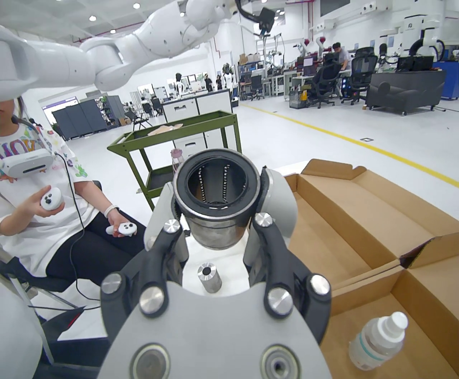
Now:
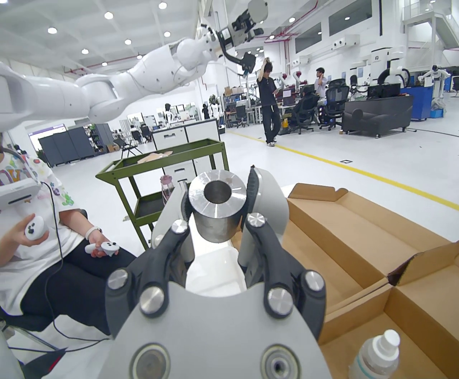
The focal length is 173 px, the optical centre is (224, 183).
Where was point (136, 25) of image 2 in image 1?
out of view
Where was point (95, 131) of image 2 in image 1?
[106, 104]
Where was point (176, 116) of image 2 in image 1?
[187, 87]
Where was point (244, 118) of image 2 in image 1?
[260, 90]
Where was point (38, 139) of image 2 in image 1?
[52, 112]
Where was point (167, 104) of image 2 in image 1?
[178, 74]
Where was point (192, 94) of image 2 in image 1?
[204, 63]
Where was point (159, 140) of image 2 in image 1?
[169, 112]
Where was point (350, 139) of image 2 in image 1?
[373, 115]
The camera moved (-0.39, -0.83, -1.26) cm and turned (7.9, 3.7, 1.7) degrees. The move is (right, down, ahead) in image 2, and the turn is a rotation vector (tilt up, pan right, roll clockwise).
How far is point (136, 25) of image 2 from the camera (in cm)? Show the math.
Same point in image 1: out of view, so can't triangulate
Estimated depth ≈ 428.8 cm
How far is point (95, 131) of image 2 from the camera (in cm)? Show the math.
Same point in image 1: (106, 104)
Lens distortion: small
Corrected for the turn = (106, 104) rotated by (-7.9, -3.7, -1.7) degrees = (94, 132)
Parallax in x = 94 - 95 = -1 px, too small to triangulate
Estimated depth ≈ 469.1 cm
